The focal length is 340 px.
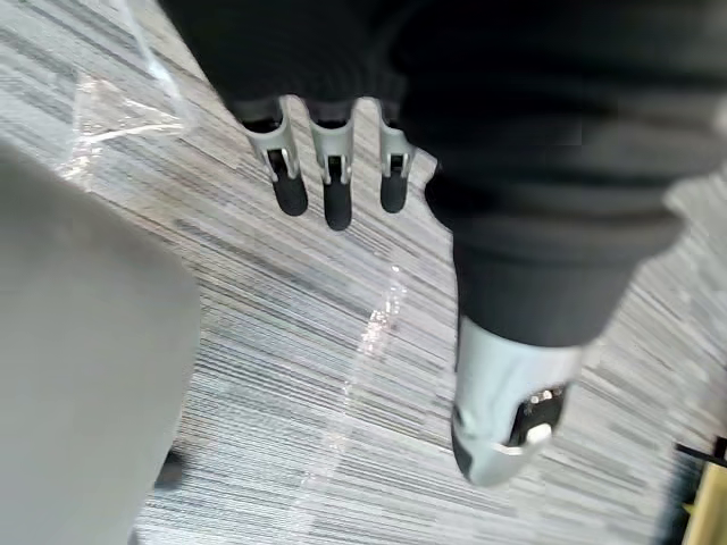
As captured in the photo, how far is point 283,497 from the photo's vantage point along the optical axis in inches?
23.12

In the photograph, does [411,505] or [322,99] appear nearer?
[322,99]

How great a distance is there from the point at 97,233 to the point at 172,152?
0.409 meters

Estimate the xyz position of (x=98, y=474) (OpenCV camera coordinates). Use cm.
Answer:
(-11.3, 8.0, 14.2)

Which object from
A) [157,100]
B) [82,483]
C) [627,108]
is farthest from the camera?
[157,100]

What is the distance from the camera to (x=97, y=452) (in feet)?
0.462

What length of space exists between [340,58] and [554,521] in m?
1.175

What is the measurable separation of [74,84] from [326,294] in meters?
0.438

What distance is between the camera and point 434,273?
0.708 meters

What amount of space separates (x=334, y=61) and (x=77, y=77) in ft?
1.873

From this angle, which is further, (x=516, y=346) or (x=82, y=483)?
(x=82, y=483)

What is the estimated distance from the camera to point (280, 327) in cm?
57.3

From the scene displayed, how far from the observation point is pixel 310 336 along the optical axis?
0.598 m

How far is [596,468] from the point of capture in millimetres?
974

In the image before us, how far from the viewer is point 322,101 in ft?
0.283

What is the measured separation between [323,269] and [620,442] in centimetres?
103.3

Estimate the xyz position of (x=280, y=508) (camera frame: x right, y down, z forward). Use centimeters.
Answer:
(-15.8, 38.6, 58.5)

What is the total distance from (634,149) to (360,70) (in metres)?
0.049

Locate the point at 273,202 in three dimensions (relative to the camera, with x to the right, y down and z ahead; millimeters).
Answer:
(-162, -124, 560)

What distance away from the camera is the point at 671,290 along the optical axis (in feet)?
3.606

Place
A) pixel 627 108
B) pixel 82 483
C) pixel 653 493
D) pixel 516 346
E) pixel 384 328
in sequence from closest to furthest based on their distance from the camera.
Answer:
pixel 627 108 → pixel 516 346 → pixel 82 483 → pixel 384 328 → pixel 653 493

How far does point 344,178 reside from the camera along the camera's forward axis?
0.189 metres

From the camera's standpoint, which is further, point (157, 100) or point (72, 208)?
point (157, 100)
